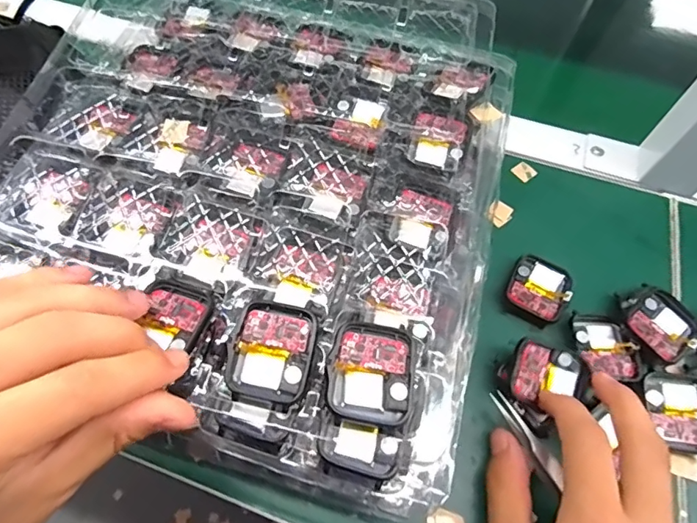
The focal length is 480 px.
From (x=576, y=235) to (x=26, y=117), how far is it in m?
0.374

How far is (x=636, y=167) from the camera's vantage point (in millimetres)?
387

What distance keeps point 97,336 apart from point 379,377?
12.0cm

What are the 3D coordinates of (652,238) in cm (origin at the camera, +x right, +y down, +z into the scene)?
(21.9, -1.8, 36.5)

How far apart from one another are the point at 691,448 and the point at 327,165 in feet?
0.853

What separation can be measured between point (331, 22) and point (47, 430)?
0.285 metres

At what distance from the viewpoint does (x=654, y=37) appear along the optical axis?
2.221 ft

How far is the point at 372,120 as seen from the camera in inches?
11.67

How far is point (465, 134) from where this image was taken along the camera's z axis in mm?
292

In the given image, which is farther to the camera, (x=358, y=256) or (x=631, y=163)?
(x=631, y=163)

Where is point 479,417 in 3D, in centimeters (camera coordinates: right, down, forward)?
(7.7, 9.2, 30.3)

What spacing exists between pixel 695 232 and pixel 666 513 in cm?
22.6

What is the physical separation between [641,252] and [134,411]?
13.51 inches

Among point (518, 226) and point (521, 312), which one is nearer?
point (521, 312)

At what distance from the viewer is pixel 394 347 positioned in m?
0.229

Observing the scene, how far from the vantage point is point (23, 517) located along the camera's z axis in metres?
0.171

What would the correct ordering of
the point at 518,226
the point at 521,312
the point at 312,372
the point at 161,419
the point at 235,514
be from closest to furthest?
the point at 161,419
the point at 312,372
the point at 521,312
the point at 518,226
the point at 235,514

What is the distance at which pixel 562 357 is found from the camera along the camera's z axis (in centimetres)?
29.7

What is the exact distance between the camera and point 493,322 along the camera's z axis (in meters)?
0.332

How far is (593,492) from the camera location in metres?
0.234

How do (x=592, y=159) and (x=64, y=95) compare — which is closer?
(x=64, y=95)

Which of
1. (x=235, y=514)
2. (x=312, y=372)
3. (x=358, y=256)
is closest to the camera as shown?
(x=312, y=372)

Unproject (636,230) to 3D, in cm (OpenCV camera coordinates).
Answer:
(20.9, -2.4, 36.7)
